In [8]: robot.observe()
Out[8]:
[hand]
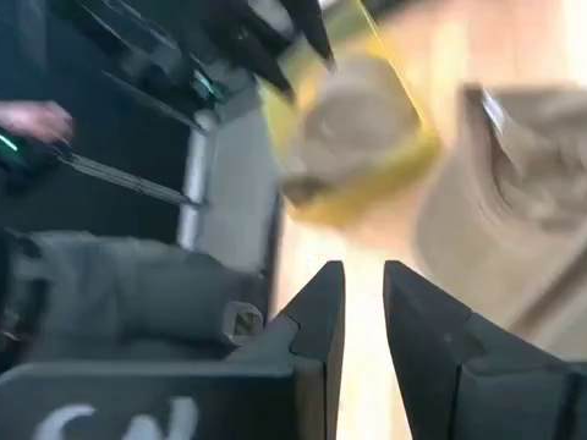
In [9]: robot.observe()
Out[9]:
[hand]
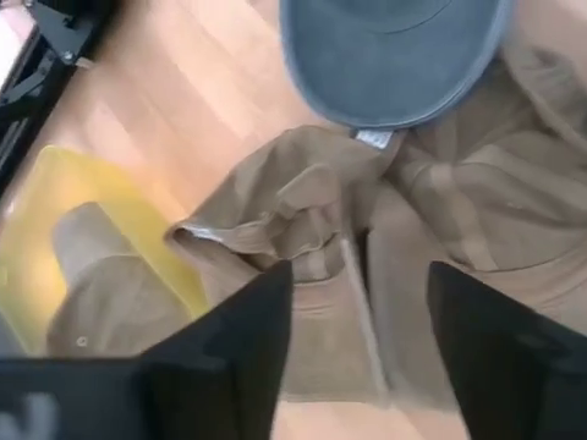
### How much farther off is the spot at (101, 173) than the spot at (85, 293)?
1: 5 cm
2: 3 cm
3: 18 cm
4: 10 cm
4

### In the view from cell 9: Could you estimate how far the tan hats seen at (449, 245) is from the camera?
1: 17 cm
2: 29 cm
2

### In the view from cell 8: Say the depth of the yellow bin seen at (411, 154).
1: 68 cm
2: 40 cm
2

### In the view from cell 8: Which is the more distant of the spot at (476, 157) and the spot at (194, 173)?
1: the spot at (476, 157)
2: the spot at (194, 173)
2

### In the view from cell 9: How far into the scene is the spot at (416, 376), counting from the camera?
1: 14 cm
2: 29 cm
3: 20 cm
2

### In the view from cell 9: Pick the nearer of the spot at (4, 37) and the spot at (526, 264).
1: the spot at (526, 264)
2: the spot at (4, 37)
1

